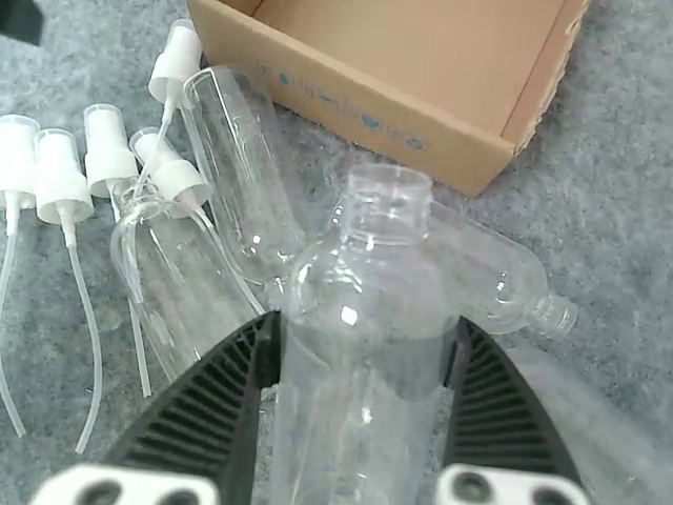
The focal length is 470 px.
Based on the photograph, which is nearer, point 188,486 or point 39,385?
point 188,486

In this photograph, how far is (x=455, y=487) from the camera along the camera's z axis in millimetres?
75

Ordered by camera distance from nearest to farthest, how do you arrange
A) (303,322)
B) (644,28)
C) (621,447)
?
1. (303,322)
2. (621,447)
3. (644,28)

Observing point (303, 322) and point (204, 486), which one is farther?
point (303, 322)

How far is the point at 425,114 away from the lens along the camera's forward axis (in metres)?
0.190

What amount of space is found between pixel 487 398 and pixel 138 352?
0.170 metres

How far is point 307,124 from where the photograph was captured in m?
0.248

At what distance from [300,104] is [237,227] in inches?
2.75

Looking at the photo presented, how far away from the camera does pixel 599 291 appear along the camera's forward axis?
23.0 centimetres

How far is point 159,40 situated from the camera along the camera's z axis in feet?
0.853

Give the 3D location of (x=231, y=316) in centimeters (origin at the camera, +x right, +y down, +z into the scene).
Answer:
(-5.3, 2.9, 22.1)

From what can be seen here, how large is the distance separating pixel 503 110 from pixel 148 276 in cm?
19.8

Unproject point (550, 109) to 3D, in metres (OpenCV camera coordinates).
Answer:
(0.109, -0.077, 0.254)

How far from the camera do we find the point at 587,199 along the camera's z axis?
24.2cm

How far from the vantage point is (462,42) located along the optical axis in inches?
10.26

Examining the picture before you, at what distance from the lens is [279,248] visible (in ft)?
0.756

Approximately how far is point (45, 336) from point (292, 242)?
12.0cm
